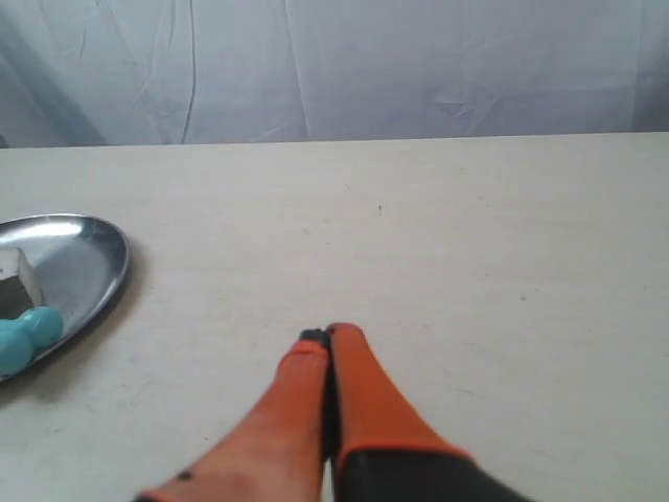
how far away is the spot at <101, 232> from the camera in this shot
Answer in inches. 20.7 in
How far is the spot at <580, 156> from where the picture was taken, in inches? 22.4 in
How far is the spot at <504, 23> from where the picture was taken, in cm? 66.2 cm
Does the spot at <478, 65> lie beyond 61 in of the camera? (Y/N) N
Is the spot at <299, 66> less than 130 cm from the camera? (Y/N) Y
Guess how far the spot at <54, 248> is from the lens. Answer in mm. 527 mm
